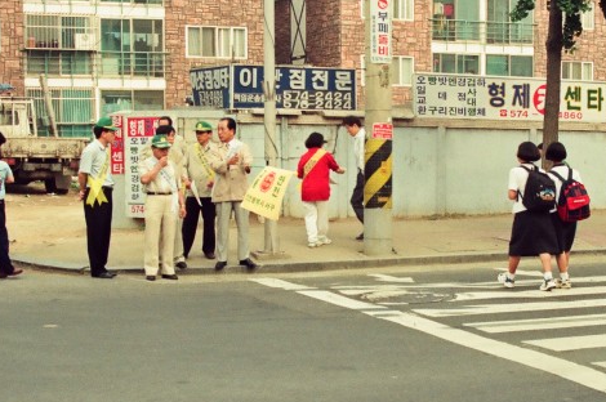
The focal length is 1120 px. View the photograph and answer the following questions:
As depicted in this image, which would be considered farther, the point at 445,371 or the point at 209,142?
the point at 209,142

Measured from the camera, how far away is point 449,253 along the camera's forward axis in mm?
15959

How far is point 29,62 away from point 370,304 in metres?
36.1

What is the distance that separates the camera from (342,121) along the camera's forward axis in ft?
62.4

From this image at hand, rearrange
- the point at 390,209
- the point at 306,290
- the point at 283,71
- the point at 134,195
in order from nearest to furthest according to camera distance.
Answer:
the point at 306,290 → the point at 390,209 → the point at 134,195 → the point at 283,71

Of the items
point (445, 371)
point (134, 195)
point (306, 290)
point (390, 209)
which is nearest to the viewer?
point (445, 371)

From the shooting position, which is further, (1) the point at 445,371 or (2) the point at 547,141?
(2) the point at 547,141

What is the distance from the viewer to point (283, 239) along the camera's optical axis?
17.6 metres

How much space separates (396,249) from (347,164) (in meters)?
4.37

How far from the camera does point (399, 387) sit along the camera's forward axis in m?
7.51

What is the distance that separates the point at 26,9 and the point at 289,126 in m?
27.5

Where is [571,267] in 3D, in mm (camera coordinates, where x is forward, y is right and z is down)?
(15047, 3667, 906)

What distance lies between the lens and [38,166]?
30.3 m

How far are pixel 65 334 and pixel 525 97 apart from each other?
13.8 meters

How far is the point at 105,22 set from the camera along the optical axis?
45886 millimetres

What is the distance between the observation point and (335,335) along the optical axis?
954 centimetres

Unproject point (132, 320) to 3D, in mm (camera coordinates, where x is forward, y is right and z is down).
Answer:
(10486, -1569, 1102)

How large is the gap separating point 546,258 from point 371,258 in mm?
3488

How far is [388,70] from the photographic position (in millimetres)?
15219

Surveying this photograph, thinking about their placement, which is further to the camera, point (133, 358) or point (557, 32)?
point (557, 32)

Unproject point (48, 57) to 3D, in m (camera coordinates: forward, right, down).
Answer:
(45.38, -10.06, -5.70)

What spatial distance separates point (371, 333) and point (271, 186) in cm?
538

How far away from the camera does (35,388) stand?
7534 millimetres
